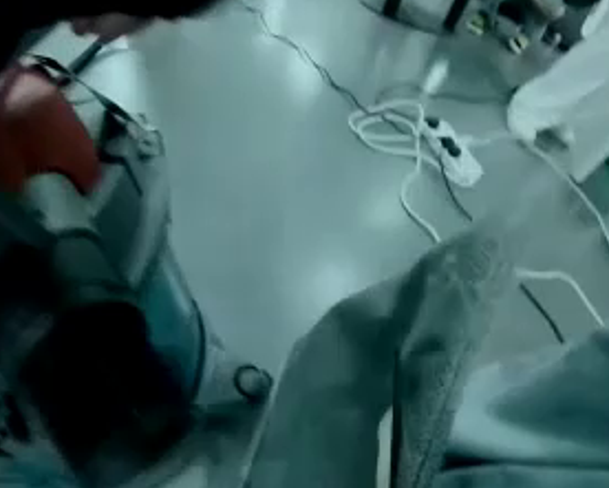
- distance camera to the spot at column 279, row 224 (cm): 74.7
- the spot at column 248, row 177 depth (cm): 82.7
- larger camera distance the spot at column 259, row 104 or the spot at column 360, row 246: spot at column 259, row 104
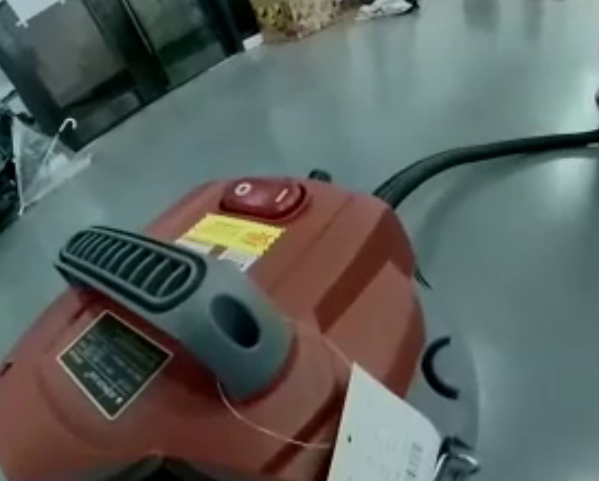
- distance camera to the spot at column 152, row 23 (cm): 218.7
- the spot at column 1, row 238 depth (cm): 142.3
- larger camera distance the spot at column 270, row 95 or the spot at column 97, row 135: spot at column 97, row 135
